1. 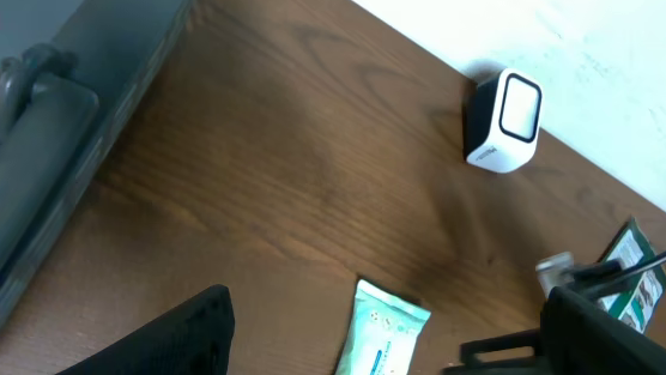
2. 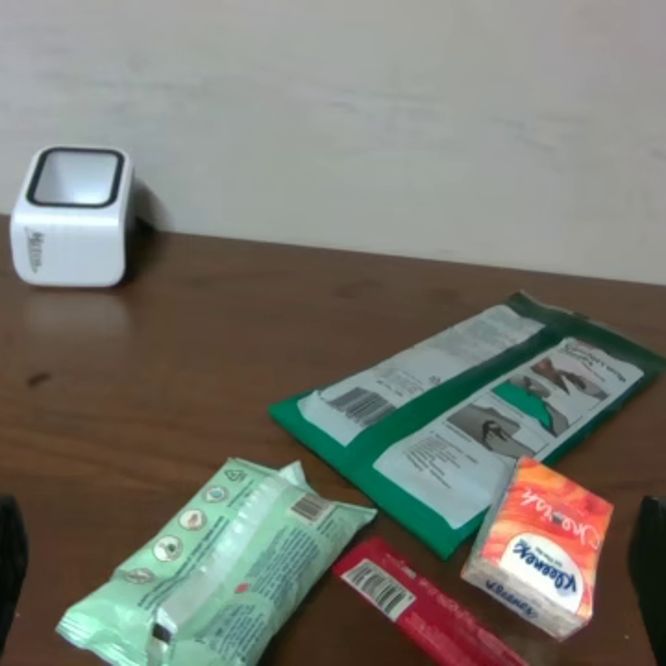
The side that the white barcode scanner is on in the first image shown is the right.
